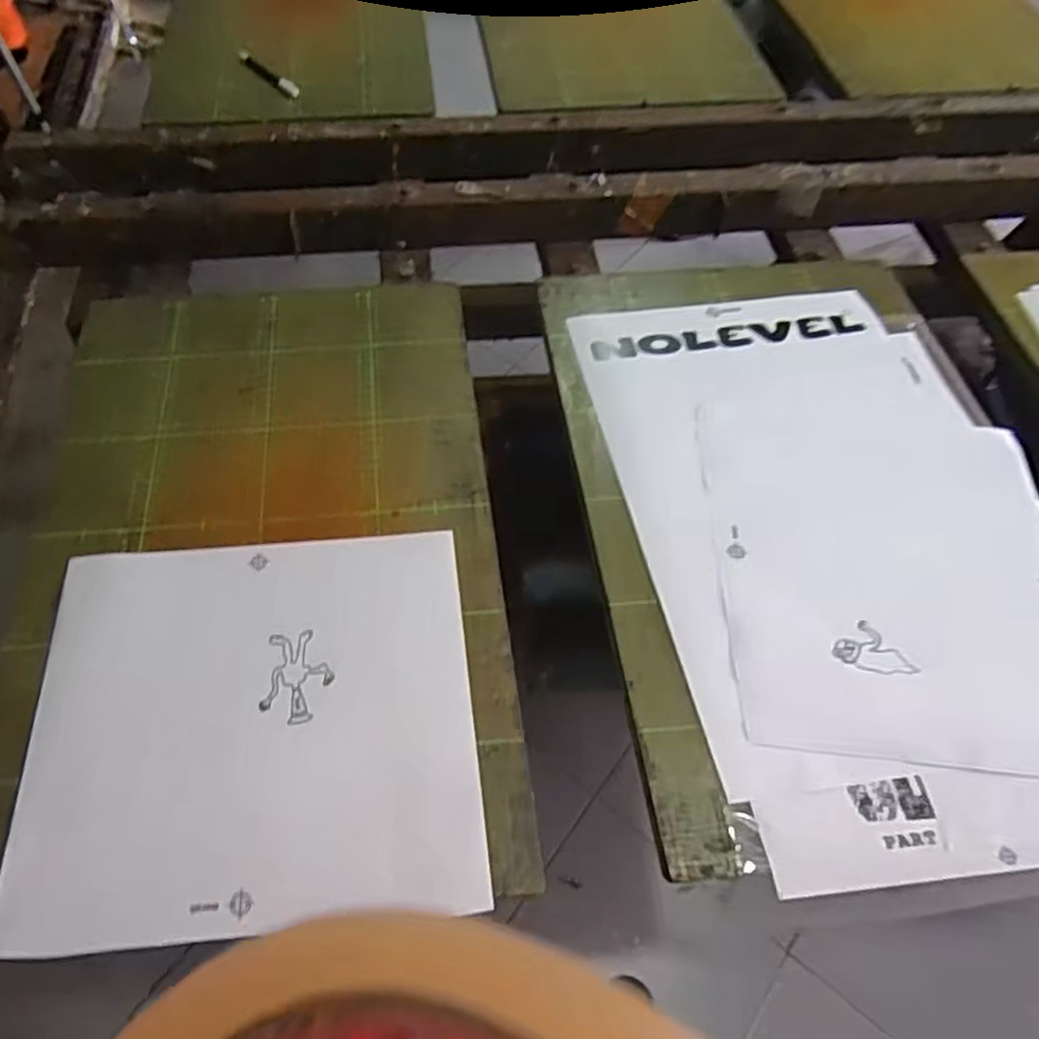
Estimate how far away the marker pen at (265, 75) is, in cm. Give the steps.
Edge pixels: (239, 51), (298, 97)
Real span across the line of sight: about 10.4 cm
Span in the image = sqrt((298 - 239)^2 + (97 - 51)^2) = 75 px
Focal length: about 700 px
Depth = focal length * real span / span in the image = 700 * 10.4 / 75 = 97.1 cm
